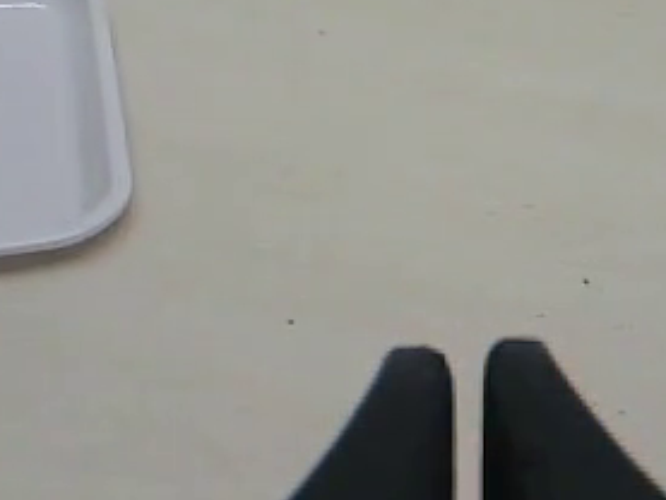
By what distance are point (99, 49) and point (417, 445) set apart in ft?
1.407

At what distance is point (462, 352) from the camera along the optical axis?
1.254ft

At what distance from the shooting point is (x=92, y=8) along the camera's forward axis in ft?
1.719

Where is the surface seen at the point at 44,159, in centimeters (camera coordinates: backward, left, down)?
(-45.0, 10.7, -3.4)

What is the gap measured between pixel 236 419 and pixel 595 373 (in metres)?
0.113

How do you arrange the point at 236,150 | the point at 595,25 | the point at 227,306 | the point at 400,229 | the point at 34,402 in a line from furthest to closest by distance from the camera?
the point at 595,25, the point at 236,150, the point at 400,229, the point at 227,306, the point at 34,402

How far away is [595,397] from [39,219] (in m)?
0.199

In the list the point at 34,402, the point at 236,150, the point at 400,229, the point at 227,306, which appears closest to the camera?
the point at 34,402

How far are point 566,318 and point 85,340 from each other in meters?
0.156

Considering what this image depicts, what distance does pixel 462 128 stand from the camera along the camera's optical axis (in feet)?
1.576

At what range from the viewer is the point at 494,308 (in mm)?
398

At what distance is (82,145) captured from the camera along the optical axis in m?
0.459

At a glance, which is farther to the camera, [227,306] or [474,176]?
[474,176]

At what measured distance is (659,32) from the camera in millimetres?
550

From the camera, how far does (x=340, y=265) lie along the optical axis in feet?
1.355

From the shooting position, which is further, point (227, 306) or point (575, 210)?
point (575, 210)

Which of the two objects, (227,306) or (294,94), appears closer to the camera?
(227,306)

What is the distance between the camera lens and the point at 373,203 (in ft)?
1.446

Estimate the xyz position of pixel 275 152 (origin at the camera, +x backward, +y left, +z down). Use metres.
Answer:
(-0.463, 0.022, -0.038)

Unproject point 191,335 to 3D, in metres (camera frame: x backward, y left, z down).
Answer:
(-0.385, 0.045, 0.027)

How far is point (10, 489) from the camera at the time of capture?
338 mm

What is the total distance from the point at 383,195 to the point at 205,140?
7.7 cm

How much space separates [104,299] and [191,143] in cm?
9.3
